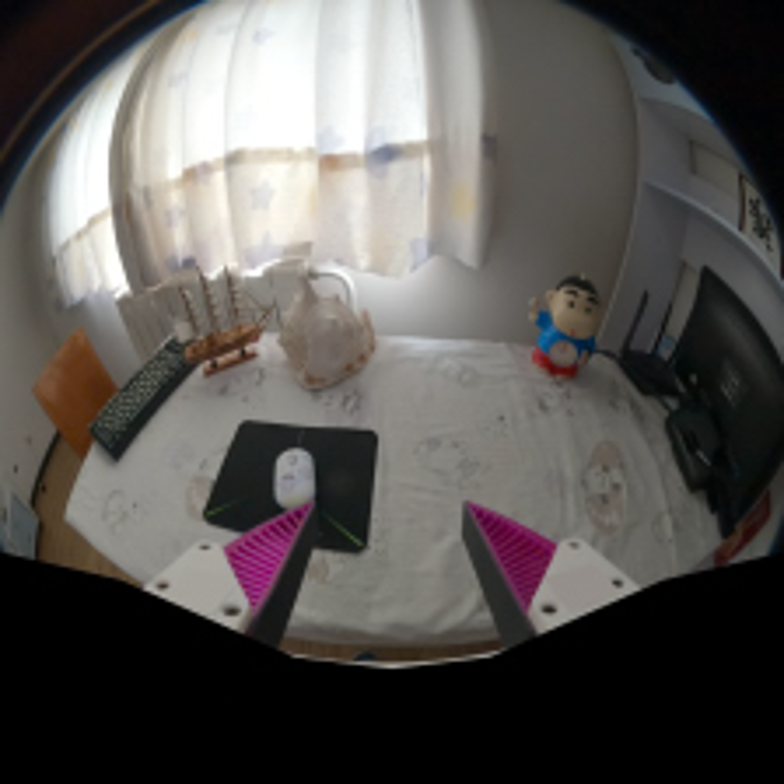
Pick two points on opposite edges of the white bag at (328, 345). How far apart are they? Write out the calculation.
Real size ≈ 17.5 cm
Endpoints: (286, 322), (362, 364)
Size in pixels = √((362 − 286)² + (364 − 322)²) = 87 px
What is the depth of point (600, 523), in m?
0.37
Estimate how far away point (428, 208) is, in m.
0.67
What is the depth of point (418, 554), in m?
0.36
